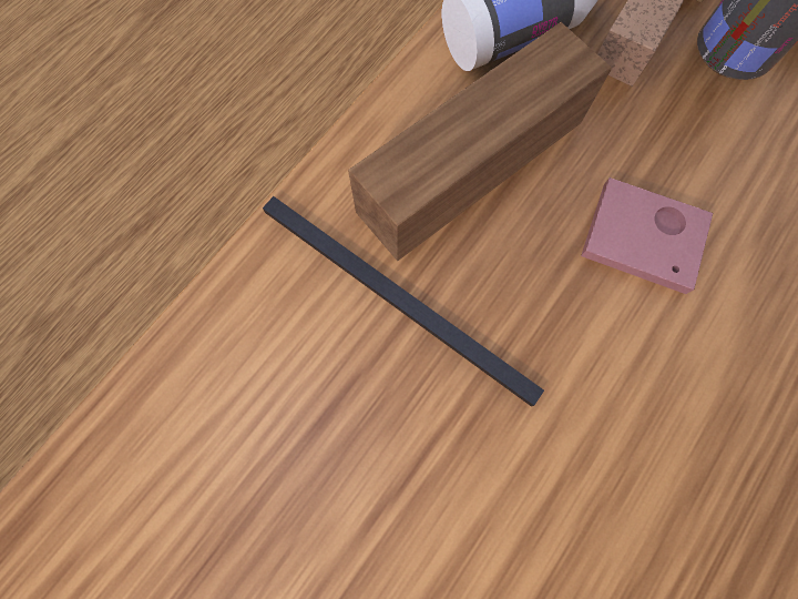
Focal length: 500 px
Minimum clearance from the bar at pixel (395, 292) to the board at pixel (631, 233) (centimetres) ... 10.2
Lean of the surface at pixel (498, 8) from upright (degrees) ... 63
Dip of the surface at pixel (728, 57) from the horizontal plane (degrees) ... 90
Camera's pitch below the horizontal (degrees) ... 74
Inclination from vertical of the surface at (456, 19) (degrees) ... 0
